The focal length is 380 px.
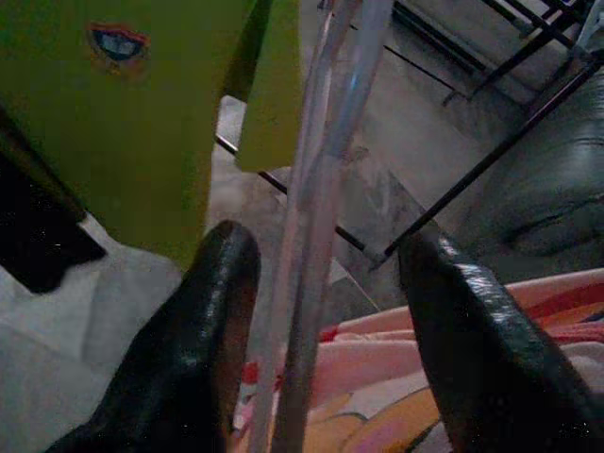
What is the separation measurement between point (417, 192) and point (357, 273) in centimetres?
28.2

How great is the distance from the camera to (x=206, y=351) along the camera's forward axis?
0.060m

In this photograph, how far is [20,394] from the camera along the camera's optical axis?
0.640 m

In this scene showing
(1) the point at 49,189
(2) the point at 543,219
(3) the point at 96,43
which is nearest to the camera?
(3) the point at 96,43

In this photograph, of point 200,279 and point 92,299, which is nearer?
point 200,279

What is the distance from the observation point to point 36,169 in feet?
1.202

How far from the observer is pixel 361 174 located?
964mm

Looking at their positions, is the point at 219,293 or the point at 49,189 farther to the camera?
the point at 49,189

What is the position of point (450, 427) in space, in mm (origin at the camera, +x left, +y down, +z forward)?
(-30, 41, 77)

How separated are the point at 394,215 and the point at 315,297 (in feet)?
2.962

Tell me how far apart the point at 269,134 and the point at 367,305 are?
0.592 m

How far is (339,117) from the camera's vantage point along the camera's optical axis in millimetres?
79

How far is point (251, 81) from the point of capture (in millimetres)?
314

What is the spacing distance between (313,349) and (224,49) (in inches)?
10.55

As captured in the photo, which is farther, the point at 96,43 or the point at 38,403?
the point at 38,403

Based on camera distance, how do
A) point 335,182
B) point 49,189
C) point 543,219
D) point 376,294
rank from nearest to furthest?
point 335,182, point 49,189, point 543,219, point 376,294

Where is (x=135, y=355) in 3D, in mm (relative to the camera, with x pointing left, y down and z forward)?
(27, 21, 61)

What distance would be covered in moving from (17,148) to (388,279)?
73.7cm

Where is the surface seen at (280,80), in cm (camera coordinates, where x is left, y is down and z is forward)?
(1.7, -11.5, 30.6)

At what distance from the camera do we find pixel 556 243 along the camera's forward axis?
1.859 ft

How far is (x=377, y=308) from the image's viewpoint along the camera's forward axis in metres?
0.855

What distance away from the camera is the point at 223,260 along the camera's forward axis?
80 millimetres

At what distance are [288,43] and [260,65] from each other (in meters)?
0.027
